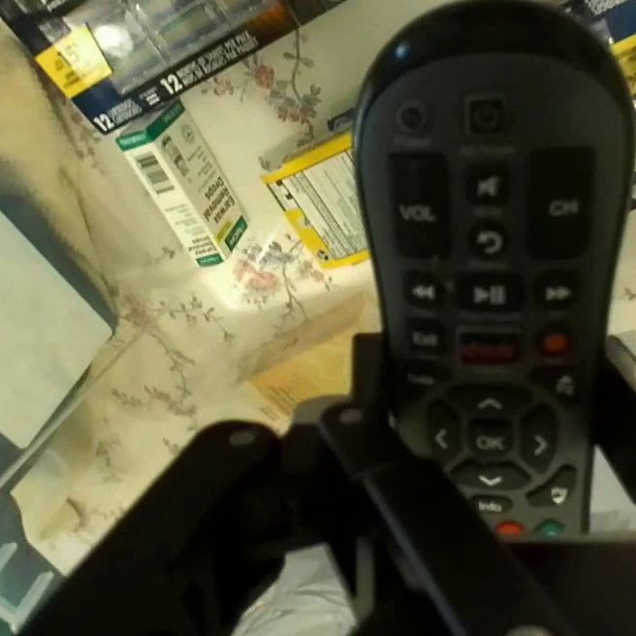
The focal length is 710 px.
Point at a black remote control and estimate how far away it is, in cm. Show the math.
Pixel: (493, 267)
Endpoints: (373, 269), (615, 269)
Size in the image = 615 − 373 = 242 px
Real size ≈ 4.7 cm
Distance = focal length × real size ÷ size in the image = 710 × 4.7 ÷ 242 = 13.8 cm
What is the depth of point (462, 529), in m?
0.089
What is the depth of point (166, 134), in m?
0.443
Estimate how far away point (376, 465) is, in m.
0.105
